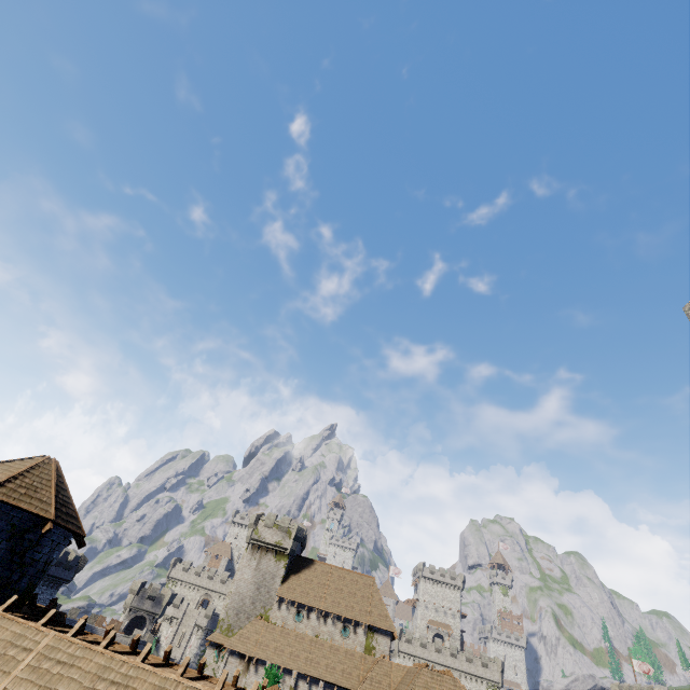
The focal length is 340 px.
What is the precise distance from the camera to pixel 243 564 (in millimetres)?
46719

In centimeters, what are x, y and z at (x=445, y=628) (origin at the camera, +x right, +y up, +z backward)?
(2330, -6542, -7975)

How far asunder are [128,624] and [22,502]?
6526cm

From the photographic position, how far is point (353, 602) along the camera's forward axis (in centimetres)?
4472

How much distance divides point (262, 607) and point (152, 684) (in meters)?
41.2

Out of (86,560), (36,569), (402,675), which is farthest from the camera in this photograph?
(86,560)

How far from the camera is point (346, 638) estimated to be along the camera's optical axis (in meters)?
41.9

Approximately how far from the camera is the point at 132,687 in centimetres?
988

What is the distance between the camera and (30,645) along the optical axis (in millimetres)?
10430

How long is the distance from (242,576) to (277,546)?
18.2ft

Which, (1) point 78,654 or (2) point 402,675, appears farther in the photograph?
(2) point 402,675

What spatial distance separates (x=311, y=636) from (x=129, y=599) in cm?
3541

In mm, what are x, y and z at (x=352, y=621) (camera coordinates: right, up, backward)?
(872, -34392, -42906)

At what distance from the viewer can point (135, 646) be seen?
12516 mm

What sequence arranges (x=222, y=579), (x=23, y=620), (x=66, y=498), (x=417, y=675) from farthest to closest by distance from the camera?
(x=222, y=579) → (x=417, y=675) → (x=66, y=498) → (x=23, y=620)

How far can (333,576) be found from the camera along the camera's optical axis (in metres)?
47.8

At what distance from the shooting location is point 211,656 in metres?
40.4

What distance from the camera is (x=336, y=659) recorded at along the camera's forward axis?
38875 millimetres

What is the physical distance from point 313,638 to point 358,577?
9.80m

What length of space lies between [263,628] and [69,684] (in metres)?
39.3

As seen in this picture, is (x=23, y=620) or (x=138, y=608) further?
(x=138, y=608)

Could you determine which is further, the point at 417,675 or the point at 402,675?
the point at 402,675

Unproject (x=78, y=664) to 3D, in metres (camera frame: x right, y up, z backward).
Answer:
(-7.86, -9.41, -10.16)
